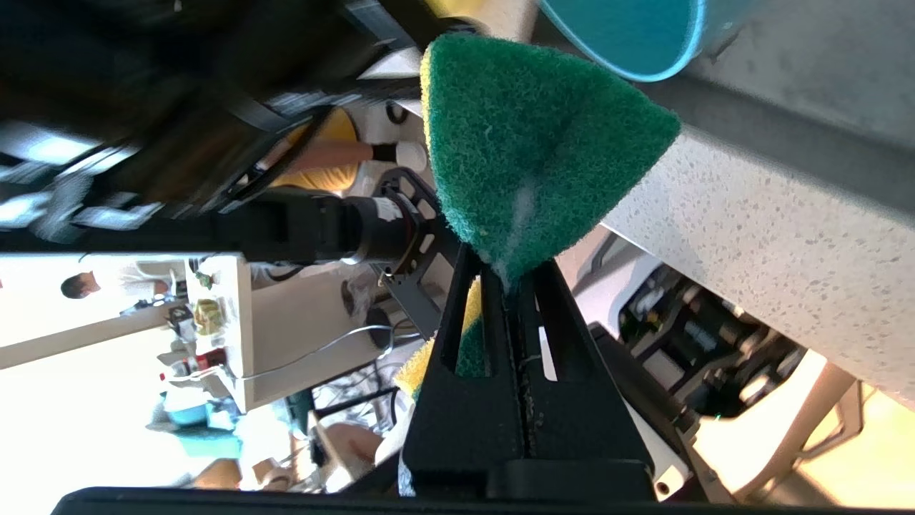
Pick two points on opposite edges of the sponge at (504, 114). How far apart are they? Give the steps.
Physical size ≈ 5.1 cm
Endpoints: (432, 43), (604, 214)
Size in pixels = √((604 − 432)² + (214 − 43)²) = 243 px
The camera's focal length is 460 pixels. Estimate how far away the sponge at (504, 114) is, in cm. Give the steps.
Distance = focal length × physical size / size in pixels = 460 × 5.1 / 243 = 9.7 cm
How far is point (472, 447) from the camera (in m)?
0.067
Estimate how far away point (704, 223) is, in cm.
35.2
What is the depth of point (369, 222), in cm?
57.3
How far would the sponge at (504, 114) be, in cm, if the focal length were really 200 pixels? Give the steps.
Distance = focal length × physical size / size in pixels = 200 × 5.1 / 243 = 4.2 cm
